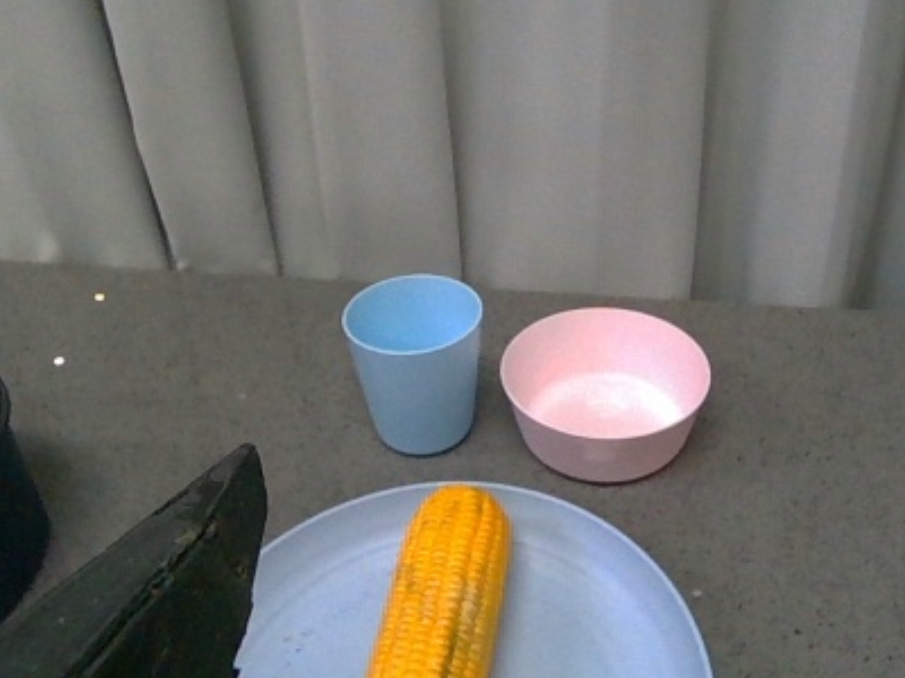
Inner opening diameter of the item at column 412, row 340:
70 millimetres
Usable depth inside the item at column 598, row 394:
42 millimetres
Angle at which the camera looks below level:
35°
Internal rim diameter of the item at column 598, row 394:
110 millimetres
